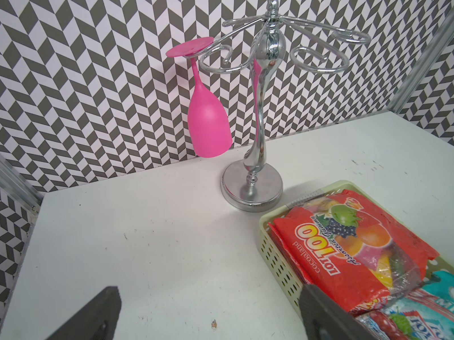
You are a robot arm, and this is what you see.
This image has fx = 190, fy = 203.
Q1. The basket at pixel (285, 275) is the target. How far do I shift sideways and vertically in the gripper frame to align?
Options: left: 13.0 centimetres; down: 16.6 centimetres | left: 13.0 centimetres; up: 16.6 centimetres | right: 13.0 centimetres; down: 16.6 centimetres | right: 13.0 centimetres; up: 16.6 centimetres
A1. right: 13.0 centimetres; down: 16.6 centimetres

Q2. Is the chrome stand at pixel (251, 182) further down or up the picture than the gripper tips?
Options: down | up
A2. up

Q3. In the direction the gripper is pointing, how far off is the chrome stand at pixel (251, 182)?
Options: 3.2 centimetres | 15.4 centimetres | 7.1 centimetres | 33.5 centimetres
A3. 33.5 centimetres

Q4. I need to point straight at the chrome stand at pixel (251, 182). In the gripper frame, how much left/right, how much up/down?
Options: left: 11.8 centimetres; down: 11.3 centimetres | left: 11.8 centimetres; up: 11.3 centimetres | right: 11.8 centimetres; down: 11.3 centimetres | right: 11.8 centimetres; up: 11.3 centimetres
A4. right: 11.8 centimetres; down: 11.3 centimetres

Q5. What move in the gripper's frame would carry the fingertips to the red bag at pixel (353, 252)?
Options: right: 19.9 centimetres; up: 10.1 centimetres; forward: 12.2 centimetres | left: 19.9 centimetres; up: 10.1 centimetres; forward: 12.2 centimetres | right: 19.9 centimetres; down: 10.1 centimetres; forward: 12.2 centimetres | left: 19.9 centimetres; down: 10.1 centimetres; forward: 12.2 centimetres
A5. right: 19.9 centimetres; down: 10.1 centimetres; forward: 12.2 centimetres

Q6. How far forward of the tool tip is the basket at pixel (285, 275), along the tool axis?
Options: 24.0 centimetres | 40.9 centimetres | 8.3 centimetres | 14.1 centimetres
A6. 14.1 centimetres

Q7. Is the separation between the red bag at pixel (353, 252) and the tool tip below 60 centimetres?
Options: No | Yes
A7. Yes

